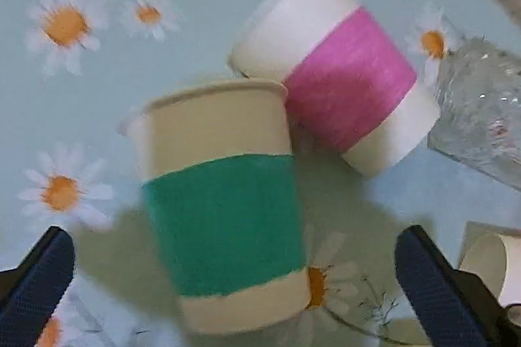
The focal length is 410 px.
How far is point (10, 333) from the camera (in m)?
0.072
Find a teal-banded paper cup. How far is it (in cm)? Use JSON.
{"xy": [215, 163], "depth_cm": 14.5}
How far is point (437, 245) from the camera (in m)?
0.205
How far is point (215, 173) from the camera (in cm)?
14.5
